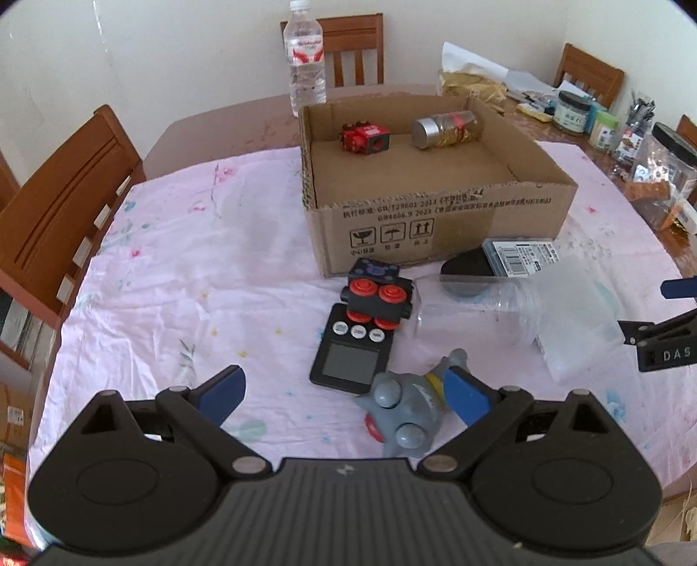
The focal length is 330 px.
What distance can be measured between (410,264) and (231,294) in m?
0.16

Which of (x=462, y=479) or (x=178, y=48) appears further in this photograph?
(x=178, y=48)

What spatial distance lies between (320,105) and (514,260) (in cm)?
30.5

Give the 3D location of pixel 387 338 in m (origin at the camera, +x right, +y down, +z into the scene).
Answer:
(0.031, 0.034, 0.235)

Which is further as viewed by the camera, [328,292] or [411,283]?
[328,292]

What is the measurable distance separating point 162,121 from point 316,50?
109.4 centimetres

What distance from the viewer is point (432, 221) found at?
0.24 metres

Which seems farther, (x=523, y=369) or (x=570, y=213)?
(x=570, y=213)

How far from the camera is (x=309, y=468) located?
5.8 centimetres

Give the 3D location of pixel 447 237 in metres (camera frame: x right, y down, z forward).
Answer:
(0.086, -0.047, 0.260)

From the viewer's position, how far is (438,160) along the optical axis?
0.37m

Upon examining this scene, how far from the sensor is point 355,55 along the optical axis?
100.5cm

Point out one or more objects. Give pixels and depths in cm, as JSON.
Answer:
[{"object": "silver lid", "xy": [426, 134], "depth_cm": 35.8}, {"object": "grey screen", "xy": [353, 353], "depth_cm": 23.0}, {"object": "pink floral tablecloth", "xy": [174, 270], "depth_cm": 29.6}, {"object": "open brown cardboard box", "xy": [435, 217], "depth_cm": 24.2}]

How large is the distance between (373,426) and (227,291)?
17.3cm

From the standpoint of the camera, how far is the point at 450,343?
0.23m

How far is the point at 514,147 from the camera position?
32.0 centimetres

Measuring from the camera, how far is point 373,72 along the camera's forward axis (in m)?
1.07

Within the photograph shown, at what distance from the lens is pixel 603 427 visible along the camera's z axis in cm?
6.3
